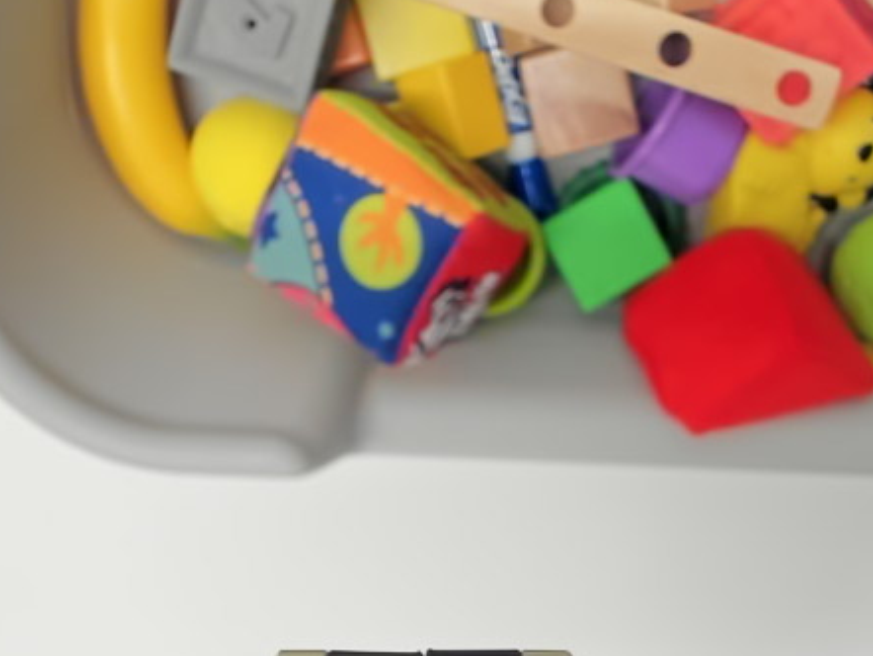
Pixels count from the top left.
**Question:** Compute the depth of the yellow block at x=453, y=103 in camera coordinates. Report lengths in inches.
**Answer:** about 16.9 in

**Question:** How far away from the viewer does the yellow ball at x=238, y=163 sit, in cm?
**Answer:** about 41.6 cm

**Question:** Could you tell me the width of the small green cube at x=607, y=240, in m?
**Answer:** about 0.047 m

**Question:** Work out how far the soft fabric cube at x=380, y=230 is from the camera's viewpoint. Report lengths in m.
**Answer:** about 0.366 m

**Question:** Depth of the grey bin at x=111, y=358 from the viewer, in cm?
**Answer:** about 40.8 cm

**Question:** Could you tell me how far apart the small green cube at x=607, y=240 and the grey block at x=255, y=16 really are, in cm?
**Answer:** about 17.5 cm

